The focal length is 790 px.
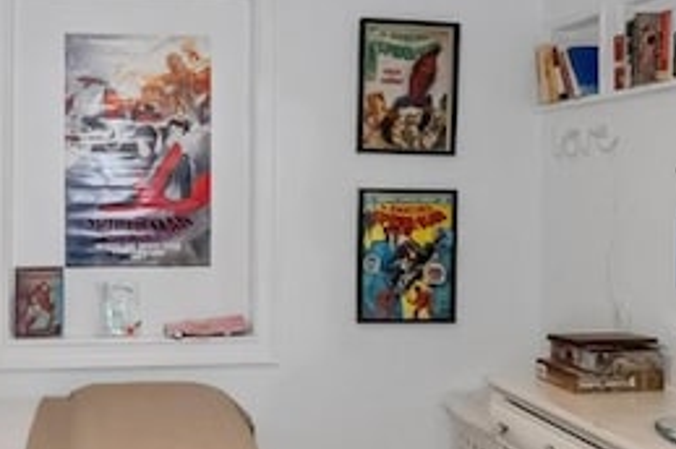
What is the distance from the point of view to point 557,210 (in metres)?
3.23

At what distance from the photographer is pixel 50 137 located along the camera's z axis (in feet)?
9.18

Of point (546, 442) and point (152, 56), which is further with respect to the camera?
point (152, 56)

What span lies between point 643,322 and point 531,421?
1.91ft

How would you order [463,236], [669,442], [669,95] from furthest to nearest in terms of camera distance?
[463,236]
[669,95]
[669,442]

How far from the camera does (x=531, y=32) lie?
331 cm

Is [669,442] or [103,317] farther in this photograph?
[103,317]

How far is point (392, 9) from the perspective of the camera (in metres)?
3.15

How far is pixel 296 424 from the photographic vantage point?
3.07m

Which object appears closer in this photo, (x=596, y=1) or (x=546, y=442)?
(x=546, y=442)

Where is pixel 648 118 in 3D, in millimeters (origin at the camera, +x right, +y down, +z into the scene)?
(936, -334, 2733)

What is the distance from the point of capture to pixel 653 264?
272cm

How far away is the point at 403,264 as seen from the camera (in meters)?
3.16

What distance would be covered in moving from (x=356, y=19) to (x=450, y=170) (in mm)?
689

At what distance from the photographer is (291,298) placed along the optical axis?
3.05 m

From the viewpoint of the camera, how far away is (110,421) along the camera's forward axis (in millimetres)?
2248

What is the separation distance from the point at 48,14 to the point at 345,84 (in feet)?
3.81

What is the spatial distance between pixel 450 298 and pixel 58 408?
154 cm

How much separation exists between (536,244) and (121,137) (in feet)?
5.51

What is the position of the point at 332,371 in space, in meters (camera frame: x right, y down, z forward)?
(-0.04, 0.57, 3.11)

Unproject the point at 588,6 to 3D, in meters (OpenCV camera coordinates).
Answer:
(0.85, -0.77, 3.03)

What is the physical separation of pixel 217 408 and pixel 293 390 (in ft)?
2.14

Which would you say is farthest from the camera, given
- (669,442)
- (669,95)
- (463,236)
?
(463,236)
